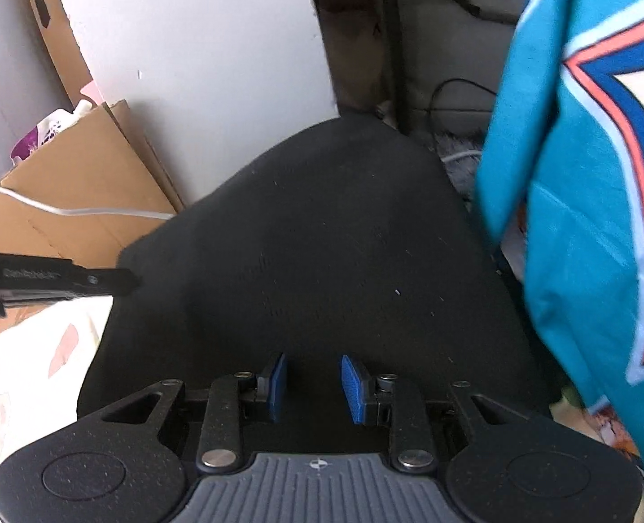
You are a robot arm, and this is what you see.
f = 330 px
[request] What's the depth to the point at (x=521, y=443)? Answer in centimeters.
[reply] I'd estimate 5.2 cm.
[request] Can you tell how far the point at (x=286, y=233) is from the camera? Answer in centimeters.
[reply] Around 19.1 cm.
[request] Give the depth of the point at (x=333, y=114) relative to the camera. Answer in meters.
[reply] Looks like 0.306 m.
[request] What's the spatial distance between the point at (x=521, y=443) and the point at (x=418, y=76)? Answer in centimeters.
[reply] It comes to 48.1 cm.
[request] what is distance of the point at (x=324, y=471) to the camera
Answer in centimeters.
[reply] I'd estimate 5.2 cm.
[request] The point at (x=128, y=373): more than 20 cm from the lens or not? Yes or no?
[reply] no
